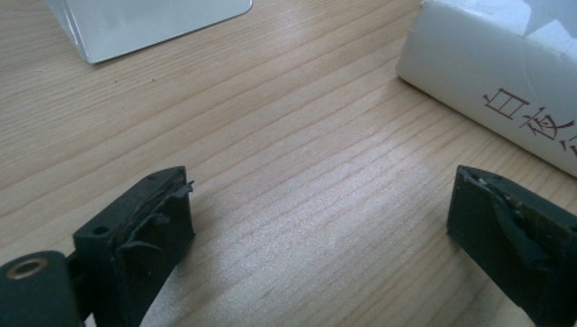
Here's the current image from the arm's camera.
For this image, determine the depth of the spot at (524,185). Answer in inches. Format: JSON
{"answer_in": 4.2}
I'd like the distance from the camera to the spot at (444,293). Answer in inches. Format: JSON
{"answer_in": 3.6}
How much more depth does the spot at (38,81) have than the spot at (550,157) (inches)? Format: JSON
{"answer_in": 0.9}
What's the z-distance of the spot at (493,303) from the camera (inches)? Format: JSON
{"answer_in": 3.6}
